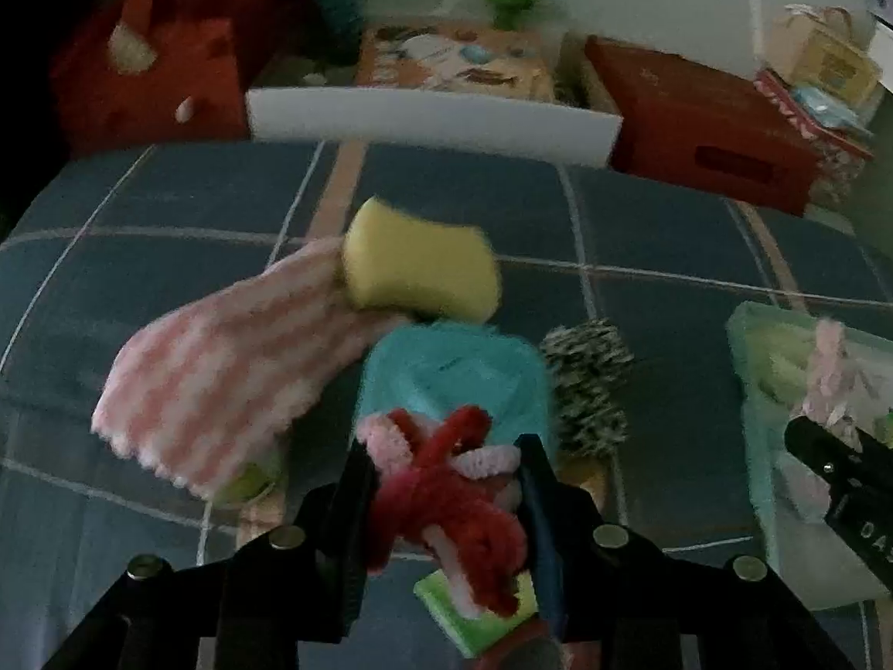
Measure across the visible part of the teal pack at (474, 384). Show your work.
Physical size ≈ 7.9 cm
Edges: (365, 363), (550, 399)
Size in pixels = √((550 − 365)² + (399 − 363)²) = 188 px
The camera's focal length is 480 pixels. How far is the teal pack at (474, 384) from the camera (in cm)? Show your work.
Depth = focal length × physical size / size in pixels = 480 × 7.9 / 188 = 20.2 cm
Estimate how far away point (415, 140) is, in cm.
46.5
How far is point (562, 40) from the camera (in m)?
0.644
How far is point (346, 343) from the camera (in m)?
0.271
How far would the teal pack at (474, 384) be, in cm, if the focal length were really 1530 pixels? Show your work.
Depth = focal length × physical size / size in pixels = 1530 × 7.9 / 188 = 64.3 cm
